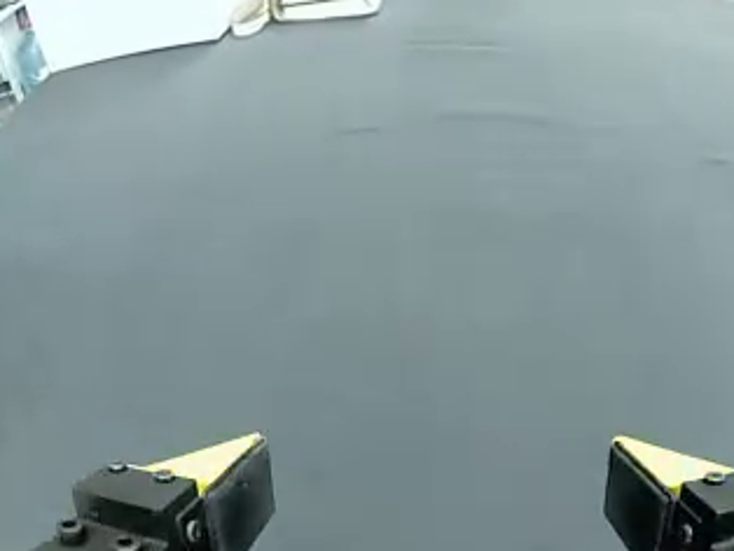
> Give me the range from the camera to the spot at pixel (61,110).
around 513 millimetres
> How far away does the spot at pixel (146,50) sit from the point where this was shot?
around 572 millimetres
> the depth at the spot at pixel (379,89)?
around 446 millimetres
> Looking at this photo, what's the depth of the spot at pixel (354,38)?
around 537 millimetres
> From where this photo was taken, how far away is the spot at pixel (277,227)?
around 333 millimetres
